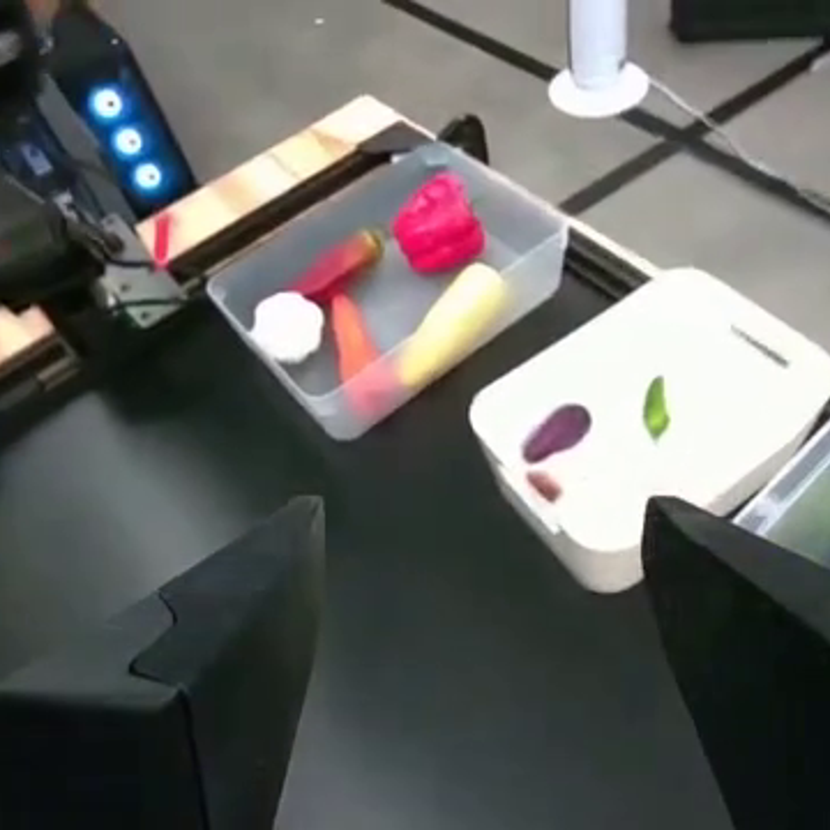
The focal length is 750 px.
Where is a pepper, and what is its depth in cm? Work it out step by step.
Pixel: (439, 231)
Edges: (400, 245), (472, 209)
Apparent size = sqrt((472 - 400)^2 + (245 - 209)^2) = 80 px
Physical size ≈ 7.0 cm
Distance from the camera = focal length * physical size / apparent size = 750 * 7.0 / 80 = 65.6 cm
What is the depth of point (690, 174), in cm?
207.1
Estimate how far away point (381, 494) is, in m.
0.556
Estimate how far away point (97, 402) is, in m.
0.682
